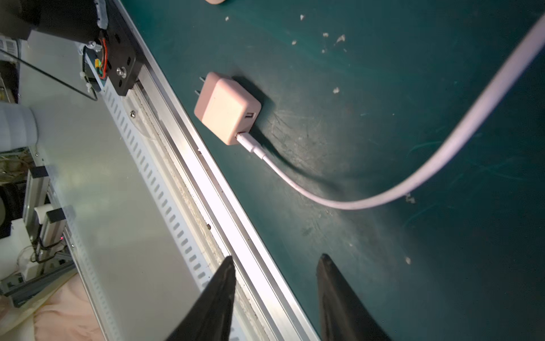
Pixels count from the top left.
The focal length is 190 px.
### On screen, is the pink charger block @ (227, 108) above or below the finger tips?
above

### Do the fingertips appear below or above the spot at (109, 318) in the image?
above

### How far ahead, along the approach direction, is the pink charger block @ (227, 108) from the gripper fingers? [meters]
0.092

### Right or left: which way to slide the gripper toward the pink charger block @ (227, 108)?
left

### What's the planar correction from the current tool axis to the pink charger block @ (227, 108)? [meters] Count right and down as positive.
(-0.038, -0.053)

